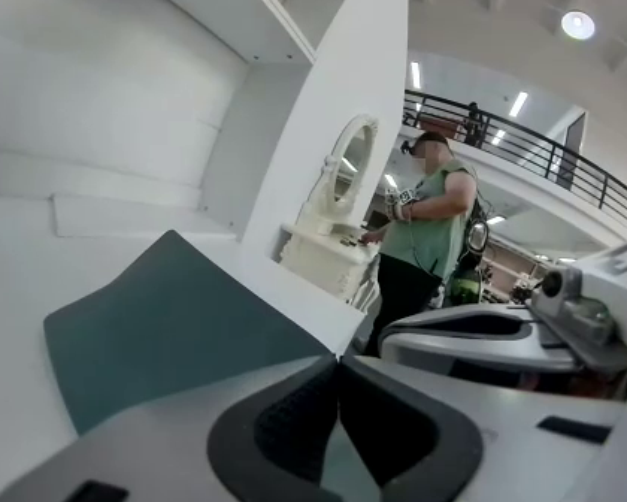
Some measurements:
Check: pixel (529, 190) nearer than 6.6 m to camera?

yes

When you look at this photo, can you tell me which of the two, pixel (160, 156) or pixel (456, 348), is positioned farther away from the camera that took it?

pixel (160, 156)

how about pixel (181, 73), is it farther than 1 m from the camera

no

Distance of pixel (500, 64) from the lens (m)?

2.797 m

